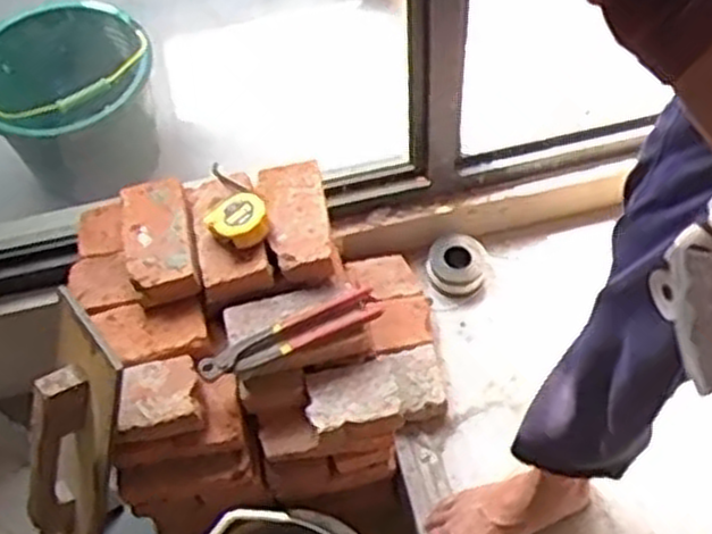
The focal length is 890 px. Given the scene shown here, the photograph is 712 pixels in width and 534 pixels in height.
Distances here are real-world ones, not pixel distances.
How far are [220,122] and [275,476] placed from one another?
0.845 meters

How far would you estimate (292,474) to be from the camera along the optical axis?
3.590 feet

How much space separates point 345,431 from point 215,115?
0.867 m

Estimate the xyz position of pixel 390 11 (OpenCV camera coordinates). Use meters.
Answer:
(0.069, -0.513, 1.796)

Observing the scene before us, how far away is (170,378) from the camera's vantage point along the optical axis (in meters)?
1.019

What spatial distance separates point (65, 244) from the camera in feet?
3.945

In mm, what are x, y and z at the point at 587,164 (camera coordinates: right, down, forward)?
(350, -155, 1342)

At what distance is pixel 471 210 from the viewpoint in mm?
1323

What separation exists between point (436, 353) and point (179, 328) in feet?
1.184

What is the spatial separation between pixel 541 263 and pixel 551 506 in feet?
1.295

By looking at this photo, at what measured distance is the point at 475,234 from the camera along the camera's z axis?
1.338 meters

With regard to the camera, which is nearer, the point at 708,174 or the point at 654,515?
the point at 708,174

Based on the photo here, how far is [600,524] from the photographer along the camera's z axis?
1114mm

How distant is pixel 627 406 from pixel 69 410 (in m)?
0.583

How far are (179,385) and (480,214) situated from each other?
0.540 m

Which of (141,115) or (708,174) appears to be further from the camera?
(141,115)

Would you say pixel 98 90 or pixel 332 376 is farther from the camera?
pixel 98 90

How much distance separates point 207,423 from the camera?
1.022 metres

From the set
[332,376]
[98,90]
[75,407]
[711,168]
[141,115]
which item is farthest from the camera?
[141,115]

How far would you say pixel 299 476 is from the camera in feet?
3.605

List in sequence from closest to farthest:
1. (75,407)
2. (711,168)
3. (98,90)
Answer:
1. (711,168)
2. (75,407)
3. (98,90)

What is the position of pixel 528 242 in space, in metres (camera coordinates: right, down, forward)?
(0.262, -0.037, 1.352)

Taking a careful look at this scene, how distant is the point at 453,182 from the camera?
1.299 metres
